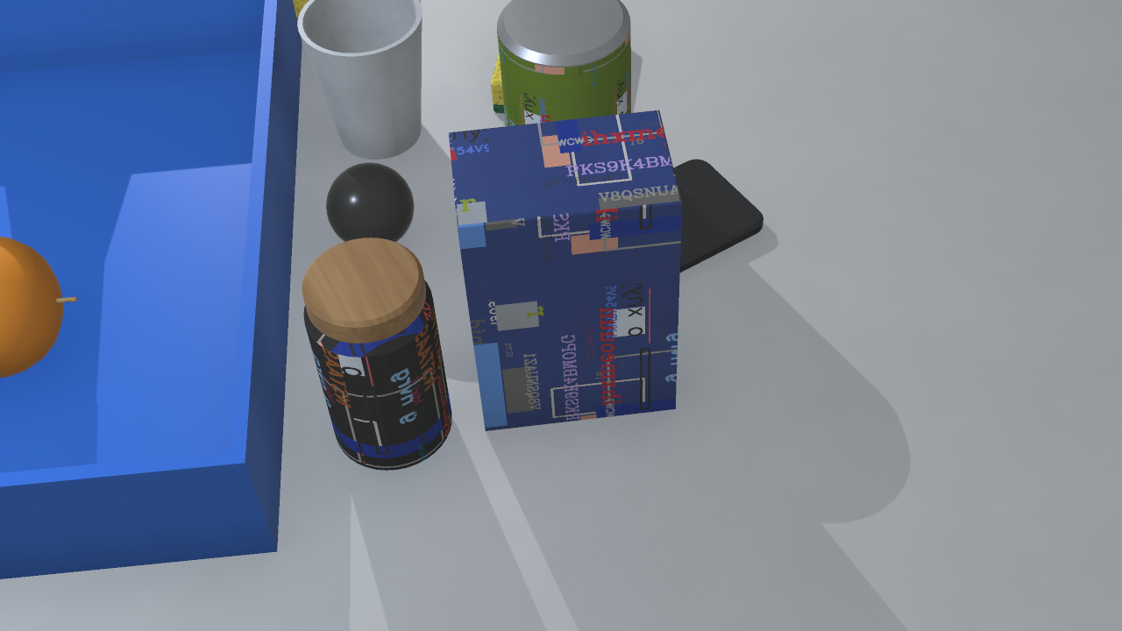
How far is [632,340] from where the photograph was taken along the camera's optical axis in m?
0.691

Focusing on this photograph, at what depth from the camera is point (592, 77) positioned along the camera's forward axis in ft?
2.524

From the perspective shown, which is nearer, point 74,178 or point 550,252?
point 550,252

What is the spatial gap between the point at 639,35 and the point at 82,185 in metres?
0.369

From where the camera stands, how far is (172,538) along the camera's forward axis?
0.674 meters

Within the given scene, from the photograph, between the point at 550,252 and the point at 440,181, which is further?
the point at 440,181

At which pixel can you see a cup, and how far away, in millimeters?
(371, 80), 817 millimeters

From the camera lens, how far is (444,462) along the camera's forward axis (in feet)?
2.368

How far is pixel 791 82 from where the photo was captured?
90.5 centimetres

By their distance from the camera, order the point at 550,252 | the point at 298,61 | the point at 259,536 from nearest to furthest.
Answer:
the point at 550,252
the point at 259,536
the point at 298,61

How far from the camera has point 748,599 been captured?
2.174 ft

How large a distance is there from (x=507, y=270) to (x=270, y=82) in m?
0.245

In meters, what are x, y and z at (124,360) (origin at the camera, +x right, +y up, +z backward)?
(-0.238, -0.025, -0.771)

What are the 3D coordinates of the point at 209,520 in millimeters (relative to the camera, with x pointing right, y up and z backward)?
(-165, -96, -665)

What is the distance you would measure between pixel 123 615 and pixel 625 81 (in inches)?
15.21

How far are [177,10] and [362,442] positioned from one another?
37.2 cm

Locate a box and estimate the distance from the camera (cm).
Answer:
(570, 266), 64.7 cm

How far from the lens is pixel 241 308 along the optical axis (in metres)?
0.696

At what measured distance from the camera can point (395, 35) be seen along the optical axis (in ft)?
2.837
